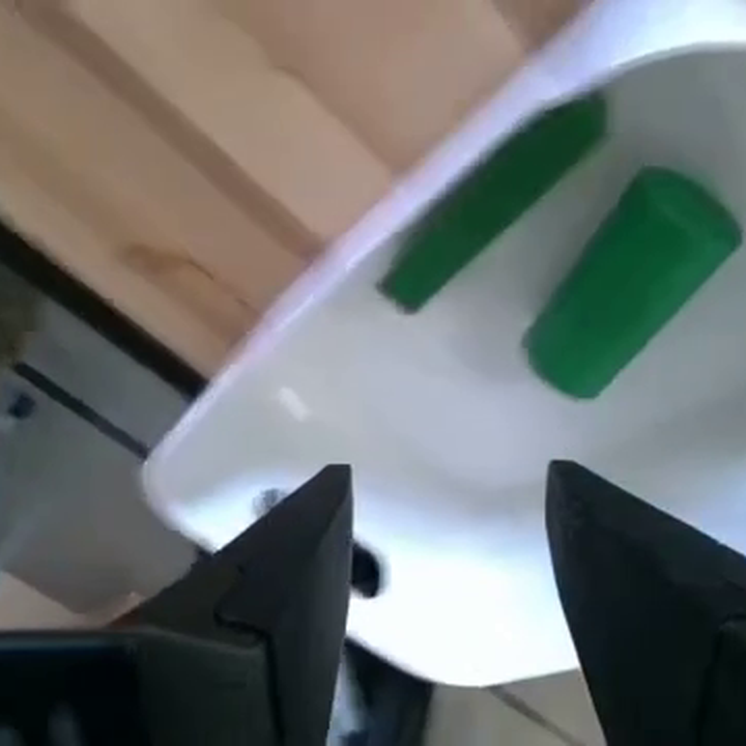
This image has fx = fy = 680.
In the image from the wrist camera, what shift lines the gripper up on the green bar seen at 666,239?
0.058 m to the right and 0.029 m up
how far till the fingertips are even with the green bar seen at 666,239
0.075 m
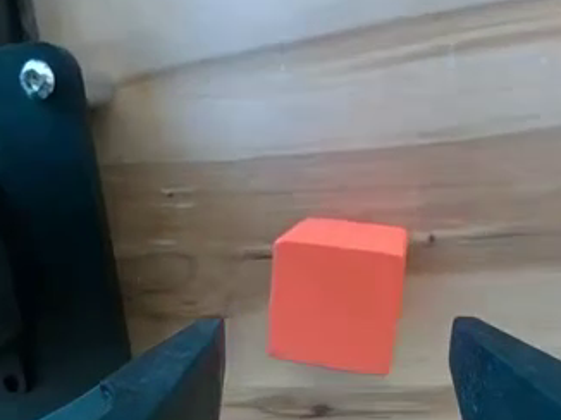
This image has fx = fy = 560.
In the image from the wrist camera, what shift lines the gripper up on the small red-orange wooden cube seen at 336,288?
0.001 m to the left and 0.004 m up
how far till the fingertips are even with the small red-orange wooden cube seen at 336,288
0.020 m
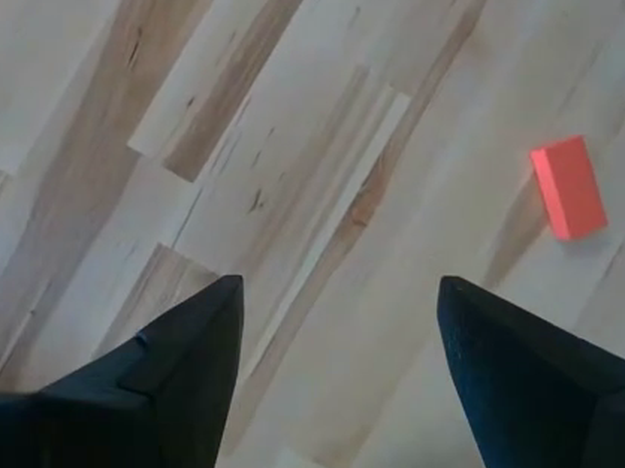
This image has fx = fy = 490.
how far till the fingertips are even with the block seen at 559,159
0.202 m
